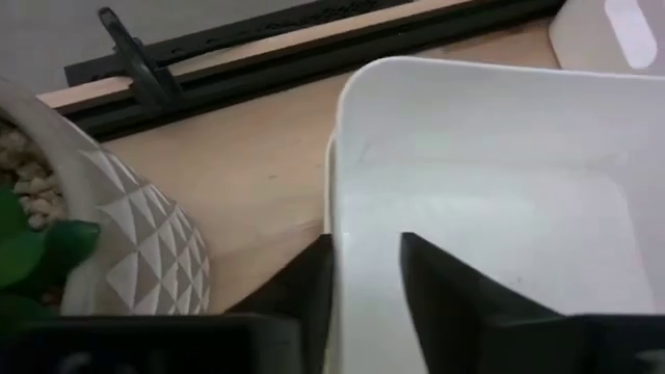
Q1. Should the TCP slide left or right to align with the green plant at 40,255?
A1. left

